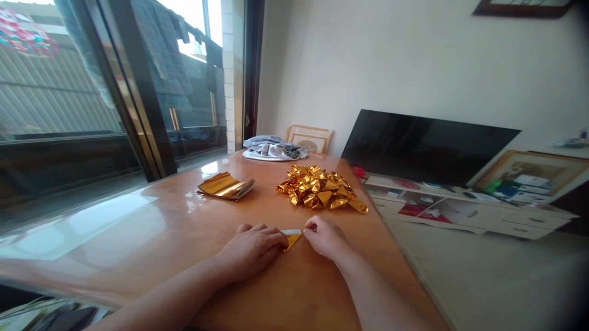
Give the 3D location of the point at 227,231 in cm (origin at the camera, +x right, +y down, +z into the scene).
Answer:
(-16.6, 19.9, 35.5)

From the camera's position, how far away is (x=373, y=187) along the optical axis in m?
1.584

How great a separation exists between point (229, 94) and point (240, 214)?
4.795 ft

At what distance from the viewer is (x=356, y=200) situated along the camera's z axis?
1.654 feet

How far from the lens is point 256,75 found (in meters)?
1.207

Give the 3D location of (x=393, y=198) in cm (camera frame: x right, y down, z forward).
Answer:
(101.2, 38.9, 151.7)

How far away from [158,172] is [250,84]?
112.1 centimetres

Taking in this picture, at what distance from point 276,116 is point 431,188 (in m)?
1.895

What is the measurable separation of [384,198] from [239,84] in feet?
6.331

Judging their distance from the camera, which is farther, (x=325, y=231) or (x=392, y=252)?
(x=392, y=252)

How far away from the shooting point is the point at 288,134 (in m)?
1.668

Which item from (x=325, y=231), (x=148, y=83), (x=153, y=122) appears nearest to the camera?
(x=325, y=231)

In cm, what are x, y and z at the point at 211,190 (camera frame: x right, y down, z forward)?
(-27.8, 9.0, 48.3)

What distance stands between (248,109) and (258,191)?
1161mm

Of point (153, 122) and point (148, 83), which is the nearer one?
point (148, 83)

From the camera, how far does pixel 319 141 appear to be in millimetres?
1621

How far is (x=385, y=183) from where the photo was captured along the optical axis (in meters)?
1.422

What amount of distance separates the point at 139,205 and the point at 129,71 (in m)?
0.624

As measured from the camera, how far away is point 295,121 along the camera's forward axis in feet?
5.815

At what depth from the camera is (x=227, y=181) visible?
0.538 meters

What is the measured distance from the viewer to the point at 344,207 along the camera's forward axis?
0.503 meters

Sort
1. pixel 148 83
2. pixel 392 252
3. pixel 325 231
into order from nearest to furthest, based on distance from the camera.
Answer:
pixel 325 231
pixel 392 252
pixel 148 83
